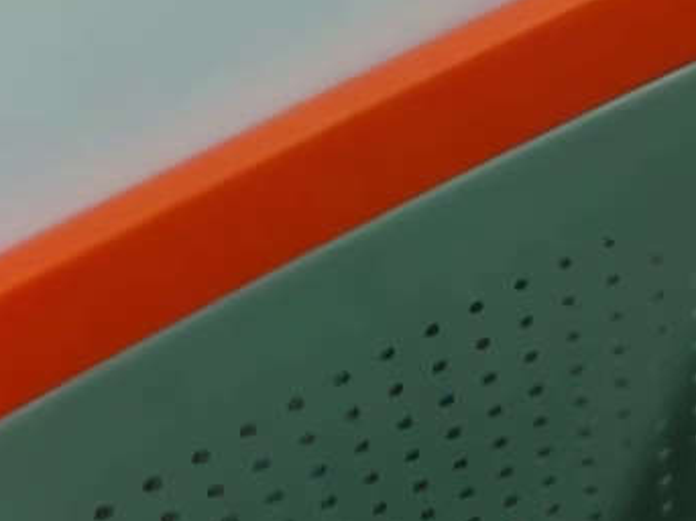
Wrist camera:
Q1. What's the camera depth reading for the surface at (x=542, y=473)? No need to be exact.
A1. roughly 27 cm

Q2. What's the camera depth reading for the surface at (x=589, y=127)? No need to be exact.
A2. roughly 22 cm

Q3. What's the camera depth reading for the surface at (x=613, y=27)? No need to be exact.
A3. roughly 22 cm

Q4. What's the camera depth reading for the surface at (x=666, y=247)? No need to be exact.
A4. roughly 25 cm

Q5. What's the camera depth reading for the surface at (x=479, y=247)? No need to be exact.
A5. roughly 23 cm

